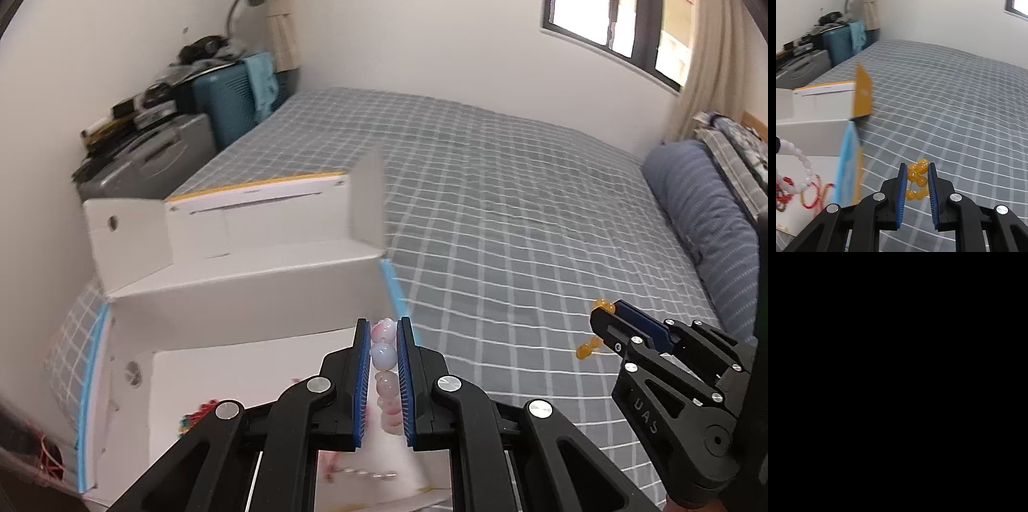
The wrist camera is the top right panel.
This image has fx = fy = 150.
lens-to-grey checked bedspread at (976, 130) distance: 43.5 cm
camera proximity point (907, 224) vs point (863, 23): Point (907, 224)
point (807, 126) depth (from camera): 29.5 cm
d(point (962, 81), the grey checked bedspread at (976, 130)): 34.9 cm
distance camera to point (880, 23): 107.3 cm
